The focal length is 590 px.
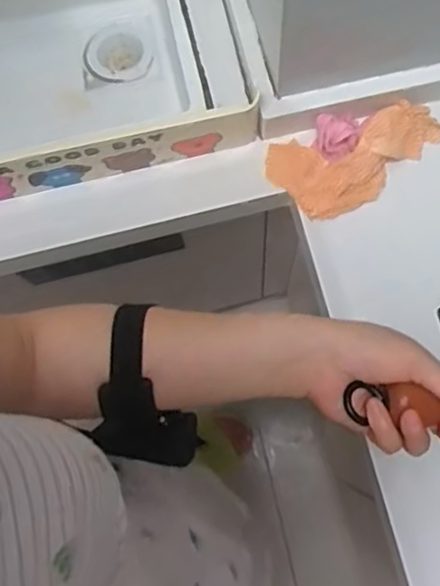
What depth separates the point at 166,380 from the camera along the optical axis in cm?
42.3

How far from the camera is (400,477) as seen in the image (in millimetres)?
574

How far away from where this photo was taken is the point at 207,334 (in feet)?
1.37

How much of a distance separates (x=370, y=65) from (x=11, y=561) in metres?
0.50

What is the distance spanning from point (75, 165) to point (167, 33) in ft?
1.52

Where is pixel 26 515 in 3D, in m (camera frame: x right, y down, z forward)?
(-0.071, 0.079, 0.265)

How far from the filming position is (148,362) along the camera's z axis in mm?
421

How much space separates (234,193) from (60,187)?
0.18 meters

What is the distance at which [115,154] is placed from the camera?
22.89 inches

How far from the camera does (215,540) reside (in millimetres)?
490

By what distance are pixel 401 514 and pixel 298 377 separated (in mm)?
241

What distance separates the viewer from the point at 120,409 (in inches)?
18.54

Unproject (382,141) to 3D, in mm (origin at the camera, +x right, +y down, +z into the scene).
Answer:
(171, -159, 595)

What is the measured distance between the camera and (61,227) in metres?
0.63

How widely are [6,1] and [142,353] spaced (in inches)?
26.65

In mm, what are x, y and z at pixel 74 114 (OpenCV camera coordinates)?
(-221, -274, 894)

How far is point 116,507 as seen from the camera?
12.49 inches

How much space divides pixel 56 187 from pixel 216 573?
1.234 ft
